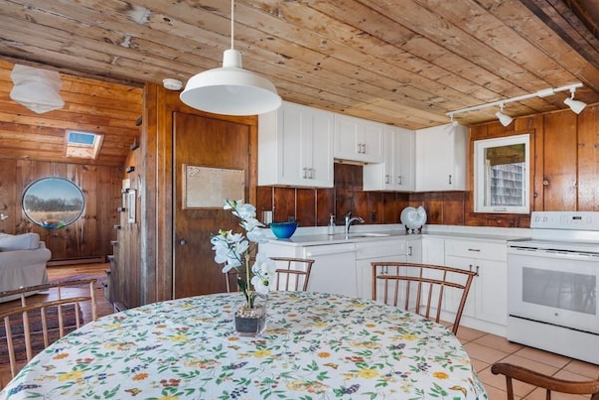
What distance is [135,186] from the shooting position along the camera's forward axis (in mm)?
3345

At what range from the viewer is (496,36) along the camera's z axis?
1.99m

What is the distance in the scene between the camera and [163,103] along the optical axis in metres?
2.88

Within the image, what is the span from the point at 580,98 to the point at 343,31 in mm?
2395

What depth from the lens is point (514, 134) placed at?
375 cm

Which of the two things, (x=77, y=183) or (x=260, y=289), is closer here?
(x=260, y=289)

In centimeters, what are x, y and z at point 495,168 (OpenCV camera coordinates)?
(210, -34, 396)

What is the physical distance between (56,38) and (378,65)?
1907mm

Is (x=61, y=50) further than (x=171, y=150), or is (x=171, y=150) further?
(x=171, y=150)

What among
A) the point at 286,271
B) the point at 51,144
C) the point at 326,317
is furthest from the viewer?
the point at 51,144

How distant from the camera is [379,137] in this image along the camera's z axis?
4.00 metres

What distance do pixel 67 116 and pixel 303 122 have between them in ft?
12.4

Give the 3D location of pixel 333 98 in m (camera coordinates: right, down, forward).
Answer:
(0.29, -0.87, 3.19)

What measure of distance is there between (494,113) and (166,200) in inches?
122

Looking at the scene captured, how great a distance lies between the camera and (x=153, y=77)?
2714 mm

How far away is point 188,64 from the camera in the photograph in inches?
95.7

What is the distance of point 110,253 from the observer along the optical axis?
7789 mm

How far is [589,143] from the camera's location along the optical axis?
324cm

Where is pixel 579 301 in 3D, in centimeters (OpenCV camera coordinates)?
(212, 77, 277)

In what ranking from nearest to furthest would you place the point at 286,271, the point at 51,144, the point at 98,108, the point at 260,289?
the point at 260,289, the point at 286,271, the point at 98,108, the point at 51,144

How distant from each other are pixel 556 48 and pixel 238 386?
245 cm

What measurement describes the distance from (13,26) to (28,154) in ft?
18.9

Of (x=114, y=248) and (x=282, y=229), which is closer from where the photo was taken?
(x=282, y=229)
